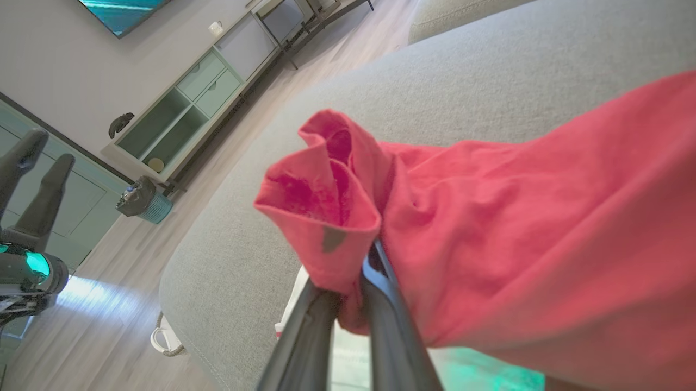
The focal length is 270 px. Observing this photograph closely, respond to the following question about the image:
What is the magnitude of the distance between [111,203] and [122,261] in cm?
70.5

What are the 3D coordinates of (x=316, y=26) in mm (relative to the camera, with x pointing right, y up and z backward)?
(-292, 1717, -2374)

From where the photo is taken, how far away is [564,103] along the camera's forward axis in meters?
0.16

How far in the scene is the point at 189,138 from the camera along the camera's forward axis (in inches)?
74.30

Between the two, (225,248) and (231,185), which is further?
(231,185)

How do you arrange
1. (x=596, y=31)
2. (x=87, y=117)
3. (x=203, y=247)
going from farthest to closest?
(x=87, y=117)
(x=203, y=247)
(x=596, y=31)

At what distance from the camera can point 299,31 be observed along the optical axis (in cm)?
252.4

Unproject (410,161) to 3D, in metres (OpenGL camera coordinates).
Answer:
(0.041, 0.037, -0.176)

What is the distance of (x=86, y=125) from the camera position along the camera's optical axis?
5.531ft

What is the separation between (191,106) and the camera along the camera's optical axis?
185.0 cm

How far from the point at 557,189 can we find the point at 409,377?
10.0cm

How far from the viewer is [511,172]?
0.12 m

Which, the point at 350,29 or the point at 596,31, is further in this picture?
the point at 350,29

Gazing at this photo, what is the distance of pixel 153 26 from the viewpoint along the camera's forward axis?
6.097ft

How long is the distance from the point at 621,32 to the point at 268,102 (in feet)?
7.04

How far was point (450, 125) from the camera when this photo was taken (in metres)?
0.21

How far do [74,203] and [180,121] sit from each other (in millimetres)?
1180

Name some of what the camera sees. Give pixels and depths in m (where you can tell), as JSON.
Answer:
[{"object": "red cloth", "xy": [327, 217]}, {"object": "cabinet", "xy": [179, 108], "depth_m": 1.813}]
